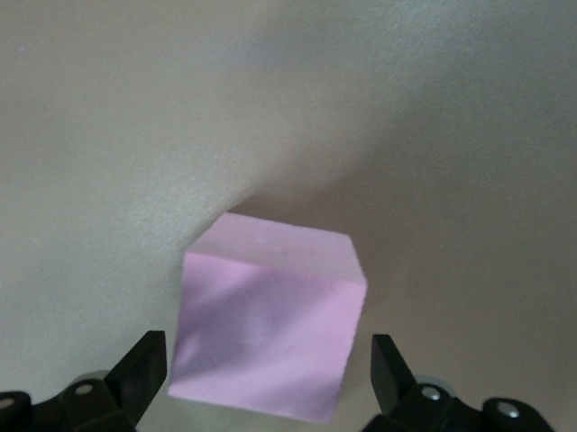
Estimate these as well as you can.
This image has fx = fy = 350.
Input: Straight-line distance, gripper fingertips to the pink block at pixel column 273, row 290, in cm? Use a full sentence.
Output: Measured at the fingertips, my distance to the pink block at pixel column 273, row 290 is 5.9 cm.
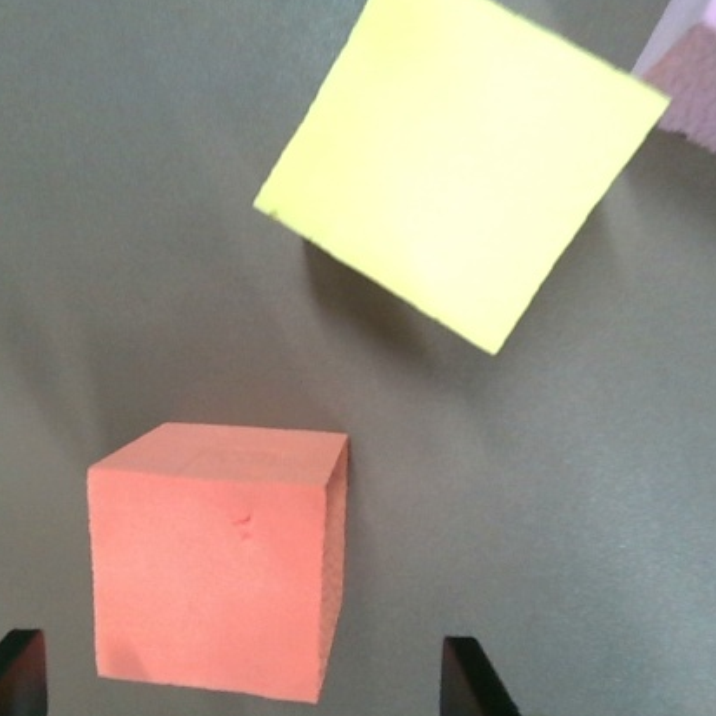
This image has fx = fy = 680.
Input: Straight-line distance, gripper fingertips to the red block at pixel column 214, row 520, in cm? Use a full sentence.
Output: Measured at the fingertips, my distance to the red block at pixel column 214, row 520 is 3.7 cm.
